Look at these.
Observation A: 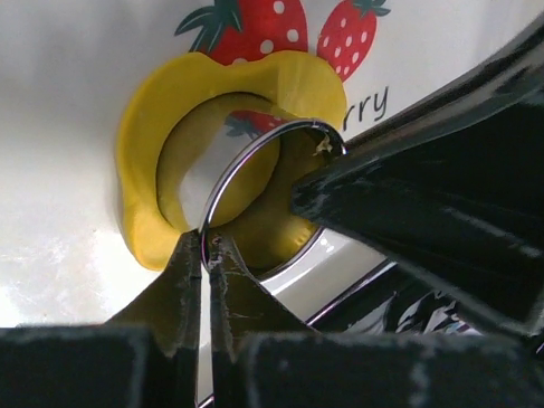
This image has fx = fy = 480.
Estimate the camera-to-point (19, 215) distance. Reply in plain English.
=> The camera sees point (19, 215) at a depth of 13.2 centimeters.
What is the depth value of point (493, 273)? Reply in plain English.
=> The camera is separated from point (493, 273) by 14.4 centimeters.
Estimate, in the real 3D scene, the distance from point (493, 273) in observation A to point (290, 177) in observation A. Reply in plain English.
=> Measured point to point, point (493, 273) in observation A and point (290, 177) in observation A are 7.2 centimeters apart.
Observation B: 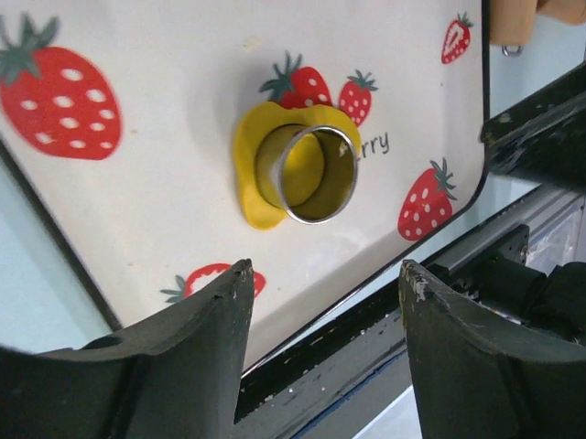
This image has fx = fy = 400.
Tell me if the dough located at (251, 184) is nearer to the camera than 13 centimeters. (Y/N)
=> N.
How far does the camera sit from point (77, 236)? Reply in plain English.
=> Point (77, 236) has a depth from the camera of 20.4 centimeters.
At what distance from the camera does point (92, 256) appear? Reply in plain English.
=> In this image, the depth of point (92, 256) is roughly 21.0 centimeters.
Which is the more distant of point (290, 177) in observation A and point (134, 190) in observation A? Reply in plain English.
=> Out of point (290, 177) in observation A and point (134, 190) in observation A, the one further from the camera is point (290, 177) in observation A.
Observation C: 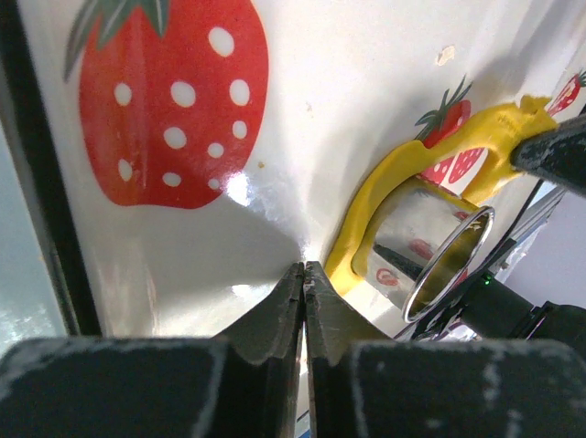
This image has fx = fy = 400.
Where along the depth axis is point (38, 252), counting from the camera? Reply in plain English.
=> The z-distance from the camera to point (38, 252) is 8.0 centimeters.
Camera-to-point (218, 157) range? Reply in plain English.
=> The distance from the camera to point (218, 157) is 9.3 centimeters.
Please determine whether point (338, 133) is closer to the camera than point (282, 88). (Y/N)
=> N.
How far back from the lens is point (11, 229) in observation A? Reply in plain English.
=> Point (11, 229) in observation A appears at a camera distance of 13.2 centimeters.
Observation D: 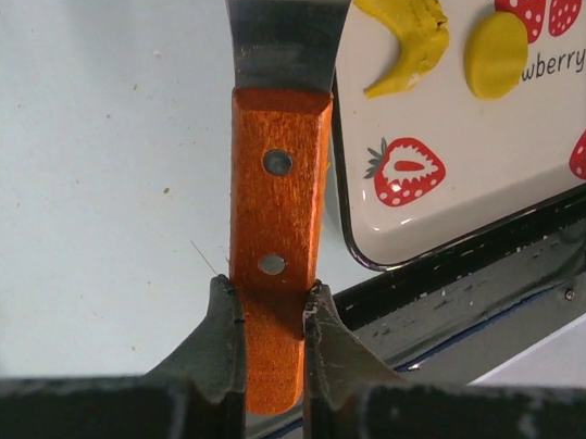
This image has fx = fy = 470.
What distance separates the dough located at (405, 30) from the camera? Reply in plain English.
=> The dough located at (405, 30) lies at roughly 26.7 centimeters from the camera.
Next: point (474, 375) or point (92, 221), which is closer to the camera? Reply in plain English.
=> Looking at point (474, 375) and point (92, 221), what sits nearer the lens is point (92, 221).
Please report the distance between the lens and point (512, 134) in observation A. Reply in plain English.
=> Point (512, 134) in observation A appears at a camera distance of 12.8 centimeters.
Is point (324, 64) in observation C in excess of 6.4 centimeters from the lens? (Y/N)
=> Y.
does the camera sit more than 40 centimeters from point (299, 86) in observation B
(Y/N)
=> N.
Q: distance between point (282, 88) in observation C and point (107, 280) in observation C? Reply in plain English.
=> The 3D distance between point (282, 88) in observation C and point (107, 280) in observation C comes to 6.0 centimeters.
